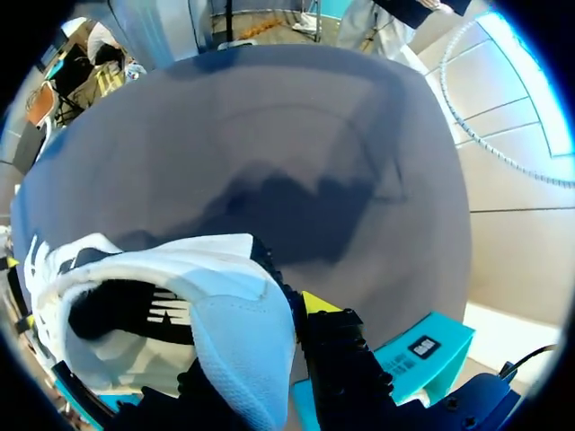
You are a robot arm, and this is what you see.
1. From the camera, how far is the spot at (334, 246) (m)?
0.270
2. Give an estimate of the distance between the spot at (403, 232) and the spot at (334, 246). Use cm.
14.5
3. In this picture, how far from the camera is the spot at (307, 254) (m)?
0.262
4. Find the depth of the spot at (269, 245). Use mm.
252
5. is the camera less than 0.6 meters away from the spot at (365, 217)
Yes.
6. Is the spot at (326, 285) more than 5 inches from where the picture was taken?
Yes.
